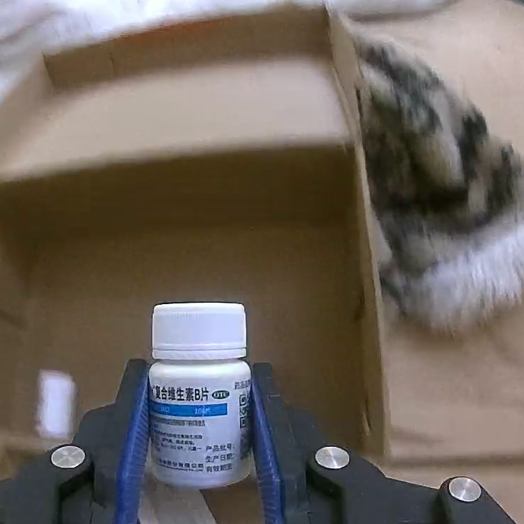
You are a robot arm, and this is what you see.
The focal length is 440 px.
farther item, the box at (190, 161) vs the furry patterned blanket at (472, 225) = The furry patterned blanket
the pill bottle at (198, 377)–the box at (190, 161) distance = 191mm
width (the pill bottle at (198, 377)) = 25mm
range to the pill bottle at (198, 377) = 102mm
